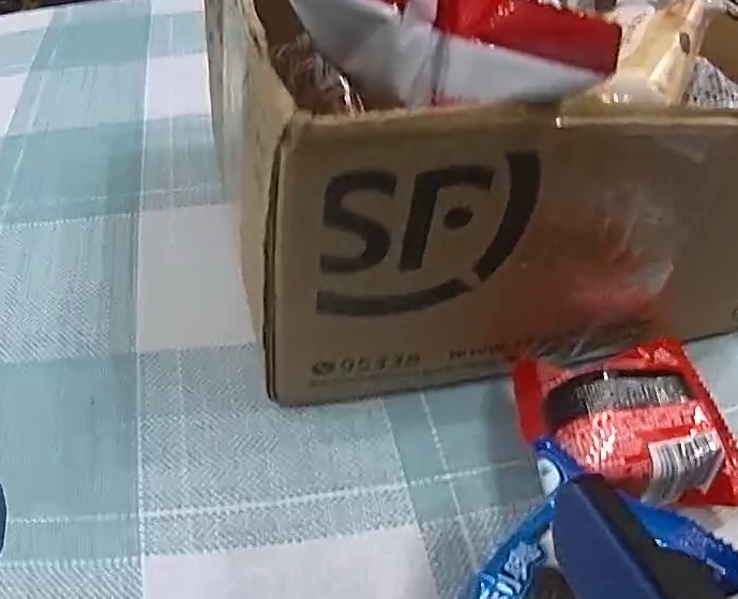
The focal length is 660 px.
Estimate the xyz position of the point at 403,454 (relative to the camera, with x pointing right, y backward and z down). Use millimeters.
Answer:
(11, -195, 47)

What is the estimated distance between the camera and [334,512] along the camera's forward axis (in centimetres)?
18.0

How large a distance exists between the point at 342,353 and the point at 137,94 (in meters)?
0.227

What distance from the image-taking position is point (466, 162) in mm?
140

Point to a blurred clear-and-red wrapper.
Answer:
(602, 255)

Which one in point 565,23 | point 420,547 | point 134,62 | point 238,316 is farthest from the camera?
point 134,62

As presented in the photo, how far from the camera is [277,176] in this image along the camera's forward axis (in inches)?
5.31

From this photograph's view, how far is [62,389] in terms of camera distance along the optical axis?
19.6cm

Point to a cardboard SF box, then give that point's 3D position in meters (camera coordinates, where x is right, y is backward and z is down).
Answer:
[511, 244], at (0.036, -0.164, -0.014)

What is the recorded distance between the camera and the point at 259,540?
17.1 cm

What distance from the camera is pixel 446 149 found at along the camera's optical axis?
13.6 centimetres

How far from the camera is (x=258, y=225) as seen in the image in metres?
0.160

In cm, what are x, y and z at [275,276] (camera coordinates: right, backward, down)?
(-2.2, -15.7, -0.5)

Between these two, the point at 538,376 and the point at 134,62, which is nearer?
the point at 538,376

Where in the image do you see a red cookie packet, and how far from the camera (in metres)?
[634,416], 0.176 metres

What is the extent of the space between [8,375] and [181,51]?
0.825ft

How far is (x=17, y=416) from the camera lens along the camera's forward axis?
18.6 cm

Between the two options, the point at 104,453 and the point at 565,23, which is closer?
the point at 565,23

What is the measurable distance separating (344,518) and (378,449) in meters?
0.025

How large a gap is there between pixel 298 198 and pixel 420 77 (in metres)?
0.039
